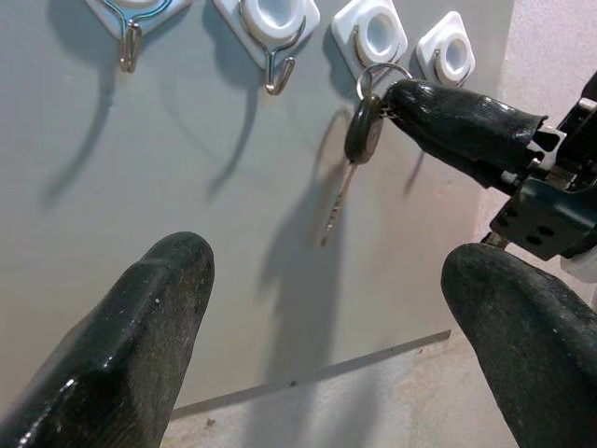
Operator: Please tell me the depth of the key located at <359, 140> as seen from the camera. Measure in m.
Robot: 0.187m
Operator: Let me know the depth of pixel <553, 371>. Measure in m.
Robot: 0.062m
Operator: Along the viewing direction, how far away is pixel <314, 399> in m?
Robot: 0.252m
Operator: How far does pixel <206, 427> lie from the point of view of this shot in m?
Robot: 0.211m
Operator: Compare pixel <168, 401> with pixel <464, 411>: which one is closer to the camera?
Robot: pixel <168, 401>
